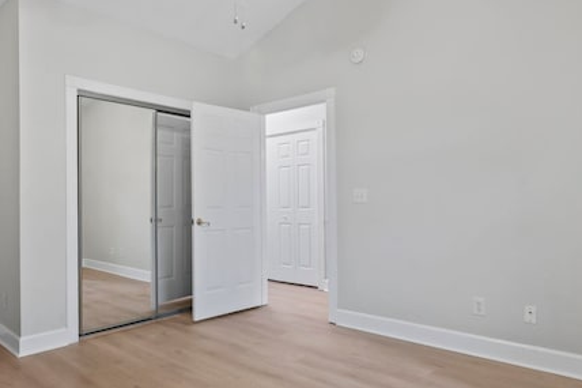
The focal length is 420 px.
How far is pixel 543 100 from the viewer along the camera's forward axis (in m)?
3.04

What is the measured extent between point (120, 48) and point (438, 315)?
354cm

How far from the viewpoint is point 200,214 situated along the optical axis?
396 cm

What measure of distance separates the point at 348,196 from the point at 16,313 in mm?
2907

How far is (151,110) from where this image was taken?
4.00 meters

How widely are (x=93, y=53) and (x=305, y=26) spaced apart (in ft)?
6.66

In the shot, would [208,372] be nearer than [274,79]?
Yes

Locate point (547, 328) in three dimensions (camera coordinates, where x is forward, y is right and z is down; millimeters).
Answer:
(3012, 1724, 917)

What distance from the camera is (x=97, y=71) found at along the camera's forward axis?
3.48 meters

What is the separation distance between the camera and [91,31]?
3.45 meters

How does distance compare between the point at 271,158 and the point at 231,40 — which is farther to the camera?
the point at 271,158

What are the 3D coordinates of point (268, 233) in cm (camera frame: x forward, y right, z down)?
(617, -35, 59)

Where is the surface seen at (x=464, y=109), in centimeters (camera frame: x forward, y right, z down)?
(333, 130, -64)

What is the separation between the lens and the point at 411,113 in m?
3.58

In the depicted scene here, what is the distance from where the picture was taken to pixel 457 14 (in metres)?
3.36

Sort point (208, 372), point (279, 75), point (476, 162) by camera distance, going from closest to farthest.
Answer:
point (208, 372), point (476, 162), point (279, 75)

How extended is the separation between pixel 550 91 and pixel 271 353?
2690 millimetres

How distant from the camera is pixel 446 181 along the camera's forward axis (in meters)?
3.40

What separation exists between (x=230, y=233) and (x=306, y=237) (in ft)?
5.57

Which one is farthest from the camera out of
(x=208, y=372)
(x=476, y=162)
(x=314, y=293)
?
(x=314, y=293)

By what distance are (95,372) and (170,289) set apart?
60.9 inches

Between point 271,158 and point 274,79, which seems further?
point 271,158

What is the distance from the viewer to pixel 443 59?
342 centimetres
